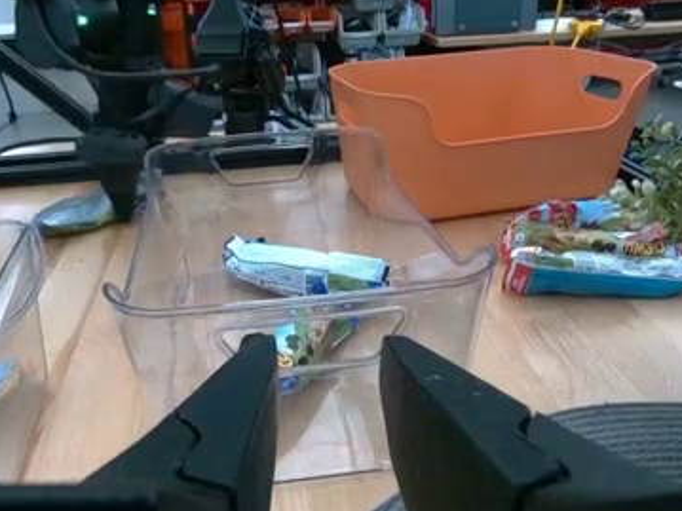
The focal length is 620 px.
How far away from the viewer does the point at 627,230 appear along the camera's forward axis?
49.7 centimetres

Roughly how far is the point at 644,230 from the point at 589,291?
9.0 centimetres

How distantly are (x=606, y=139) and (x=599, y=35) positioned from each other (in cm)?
180.3

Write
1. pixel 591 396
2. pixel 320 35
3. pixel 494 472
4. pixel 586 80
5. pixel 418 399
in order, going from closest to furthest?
1. pixel 494 472
2. pixel 418 399
3. pixel 591 396
4. pixel 586 80
5. pixel 320 35

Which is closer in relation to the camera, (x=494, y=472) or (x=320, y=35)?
(x=494, y=472)

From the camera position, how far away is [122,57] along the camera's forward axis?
1.703ft

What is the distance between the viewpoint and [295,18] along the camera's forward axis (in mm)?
2079

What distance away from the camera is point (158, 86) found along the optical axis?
1.809ft

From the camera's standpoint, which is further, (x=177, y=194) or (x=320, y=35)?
(x=320, y=35)

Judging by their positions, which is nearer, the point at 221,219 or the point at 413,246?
the point at 413,246

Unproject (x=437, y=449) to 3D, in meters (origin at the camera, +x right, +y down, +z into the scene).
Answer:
(0.012, 0.025, 0.082)

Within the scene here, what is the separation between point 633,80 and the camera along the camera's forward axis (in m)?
0.60

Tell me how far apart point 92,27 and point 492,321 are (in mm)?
373

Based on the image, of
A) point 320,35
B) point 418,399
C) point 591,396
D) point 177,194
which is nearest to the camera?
point 418,399

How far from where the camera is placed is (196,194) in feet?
1.55

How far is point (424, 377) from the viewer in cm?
8.9

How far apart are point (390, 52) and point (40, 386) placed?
1.97m

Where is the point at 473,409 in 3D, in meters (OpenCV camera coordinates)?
(0.016, 0.019, 0.079)

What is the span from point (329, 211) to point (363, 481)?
25.2cm

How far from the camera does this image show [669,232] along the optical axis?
0.954 feet

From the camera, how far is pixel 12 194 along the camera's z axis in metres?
0.66

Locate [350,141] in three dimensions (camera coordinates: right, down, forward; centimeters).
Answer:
(0.6, -8.4, 46.2)

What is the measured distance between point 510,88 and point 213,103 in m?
0.32
